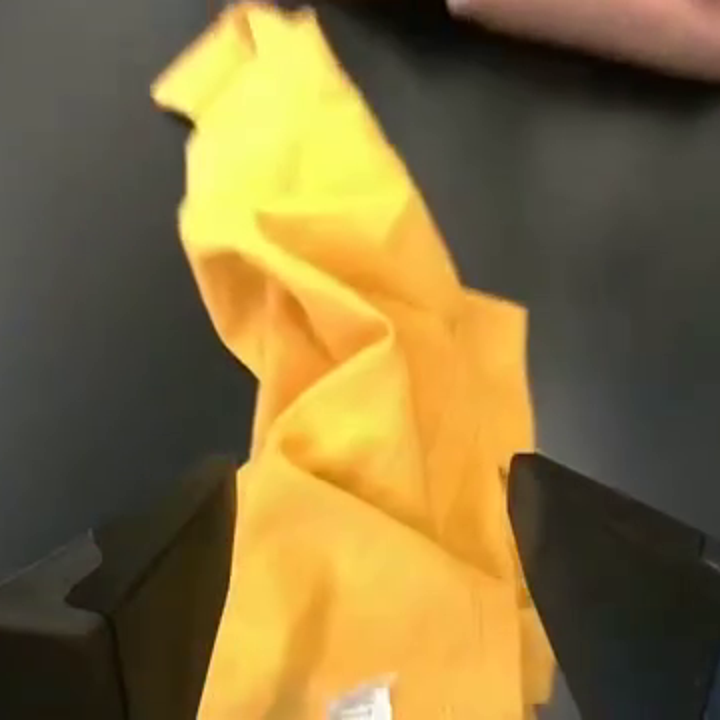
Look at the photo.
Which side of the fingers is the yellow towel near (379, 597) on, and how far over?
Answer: 10 millimeters to the right
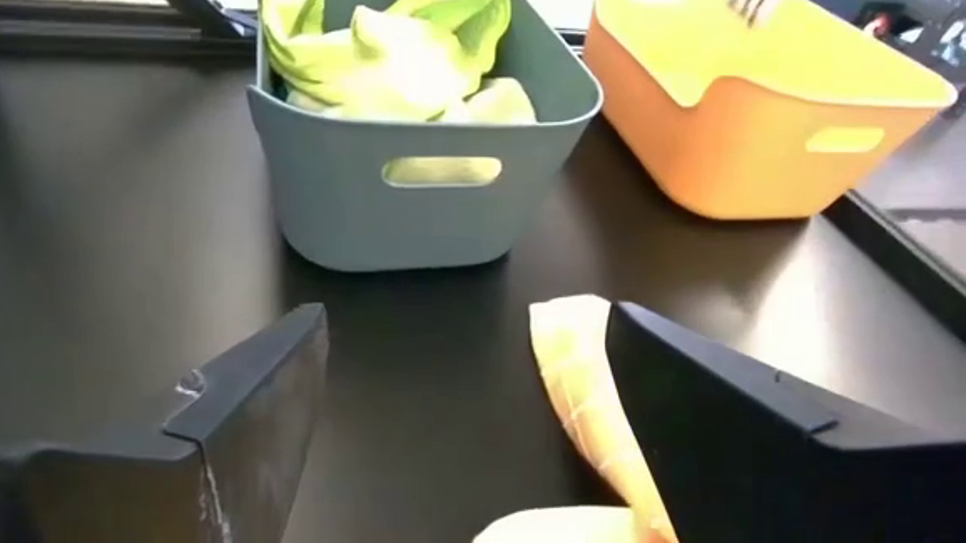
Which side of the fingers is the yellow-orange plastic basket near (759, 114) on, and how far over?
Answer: 205 millimeters to the right
